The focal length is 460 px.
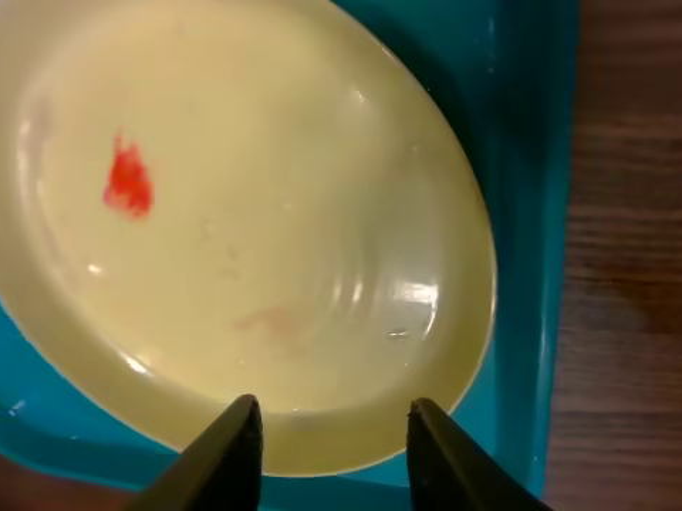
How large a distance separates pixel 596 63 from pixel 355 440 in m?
0.142

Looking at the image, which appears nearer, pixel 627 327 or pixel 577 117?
pixel 577 117

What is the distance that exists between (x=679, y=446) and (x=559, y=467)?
4.1 cm

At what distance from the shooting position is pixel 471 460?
66 millimetres

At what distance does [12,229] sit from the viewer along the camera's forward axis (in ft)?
0.562

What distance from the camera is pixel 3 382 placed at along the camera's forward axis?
254 mm

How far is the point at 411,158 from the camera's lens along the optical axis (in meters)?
0.128

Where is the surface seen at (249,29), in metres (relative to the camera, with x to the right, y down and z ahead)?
(-0.025, -0.061, 0.123)

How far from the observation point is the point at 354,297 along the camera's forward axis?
0.503 ft

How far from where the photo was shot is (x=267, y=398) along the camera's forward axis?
0.602 feet

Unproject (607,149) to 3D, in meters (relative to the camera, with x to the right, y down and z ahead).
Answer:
(0.070, -0.028, 0.121)

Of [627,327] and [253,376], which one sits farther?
[253,376]

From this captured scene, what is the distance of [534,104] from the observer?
0.384ft

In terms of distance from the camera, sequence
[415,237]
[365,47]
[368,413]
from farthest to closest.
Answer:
[368,413], [415,237], [365,47]

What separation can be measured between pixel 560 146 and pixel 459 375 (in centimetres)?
7.6

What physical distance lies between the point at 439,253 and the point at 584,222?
4.1 centimetres

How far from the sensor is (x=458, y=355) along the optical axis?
0.148m

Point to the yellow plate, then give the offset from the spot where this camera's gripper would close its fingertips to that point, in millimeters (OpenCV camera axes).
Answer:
(223, 227), offset (-38, -44, 59)
